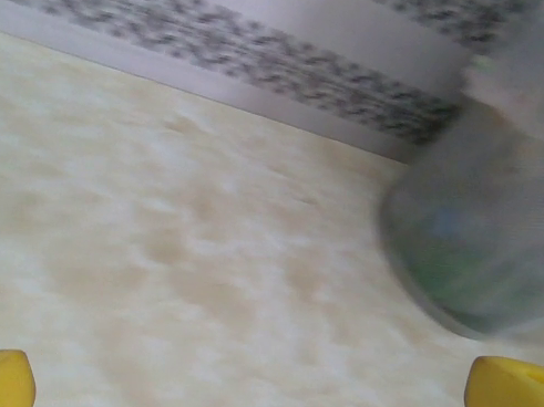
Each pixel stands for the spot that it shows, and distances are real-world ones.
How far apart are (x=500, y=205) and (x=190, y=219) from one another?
0.26 meters

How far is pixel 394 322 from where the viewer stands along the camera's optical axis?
17.12 inches

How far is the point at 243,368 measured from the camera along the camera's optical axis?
0.33 m

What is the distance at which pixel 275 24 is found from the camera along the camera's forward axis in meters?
0.43

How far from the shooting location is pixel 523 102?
33.0 centimetres

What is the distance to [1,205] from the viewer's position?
12.16 inches

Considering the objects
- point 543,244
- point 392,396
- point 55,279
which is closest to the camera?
point 55,279

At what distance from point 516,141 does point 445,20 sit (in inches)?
6.42

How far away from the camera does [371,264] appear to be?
46.6 centimetres

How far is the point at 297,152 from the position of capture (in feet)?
1.68

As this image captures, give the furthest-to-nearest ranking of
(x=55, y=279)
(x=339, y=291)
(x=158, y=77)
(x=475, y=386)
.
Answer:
1. (x=158, y=77)
2. (x=339, y=291)
3. (x=55, y=279)
4. (x=475, y=386)

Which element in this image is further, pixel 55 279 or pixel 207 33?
pixel 207 33

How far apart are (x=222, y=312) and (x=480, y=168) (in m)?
0.25

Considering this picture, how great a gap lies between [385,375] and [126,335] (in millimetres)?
232

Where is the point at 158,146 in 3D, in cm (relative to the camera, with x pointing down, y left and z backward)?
(-5.5, 10.9, -41.5)

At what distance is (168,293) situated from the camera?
335mm

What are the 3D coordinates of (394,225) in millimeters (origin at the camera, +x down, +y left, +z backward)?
(24, -132, -479)

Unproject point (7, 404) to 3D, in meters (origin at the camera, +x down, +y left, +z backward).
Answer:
(0.040, 0.052, -0.081)

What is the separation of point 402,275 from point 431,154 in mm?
130

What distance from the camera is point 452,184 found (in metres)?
0.42

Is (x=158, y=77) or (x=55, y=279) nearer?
(x=55, y=279)

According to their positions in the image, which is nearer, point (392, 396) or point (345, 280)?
point (392, 396)

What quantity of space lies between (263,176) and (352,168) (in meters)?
0.14
